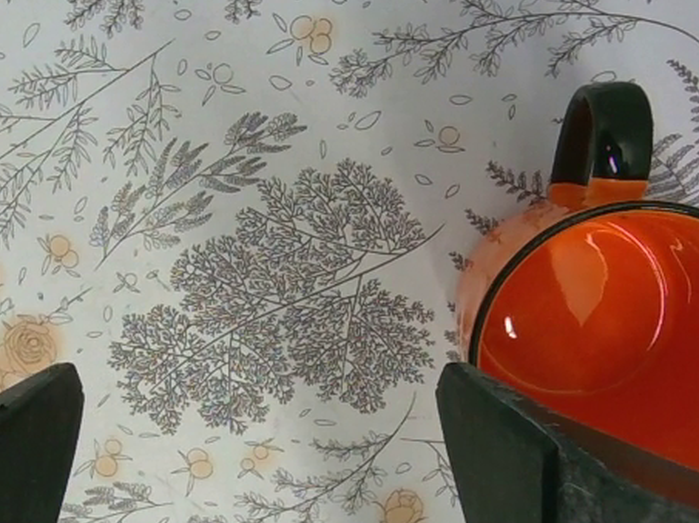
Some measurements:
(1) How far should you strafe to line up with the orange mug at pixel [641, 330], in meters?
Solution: Probably 0.145 meters to the right.
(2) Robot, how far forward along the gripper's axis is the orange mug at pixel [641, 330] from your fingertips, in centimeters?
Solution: About 7.0 centimeters, forward only.
